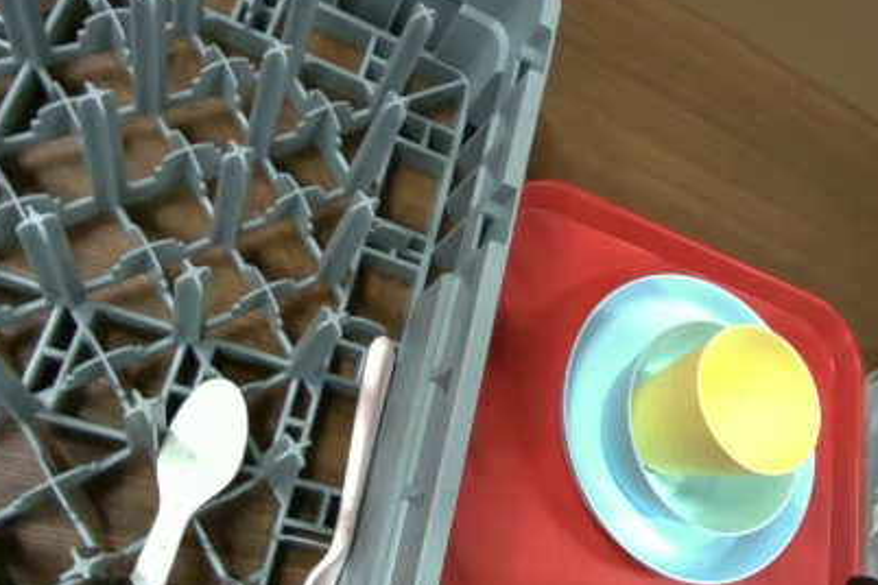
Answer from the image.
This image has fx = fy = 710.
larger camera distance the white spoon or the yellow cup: the yellow cup
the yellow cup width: 9.3cm
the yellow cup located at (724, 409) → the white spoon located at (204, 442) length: 23.4cm
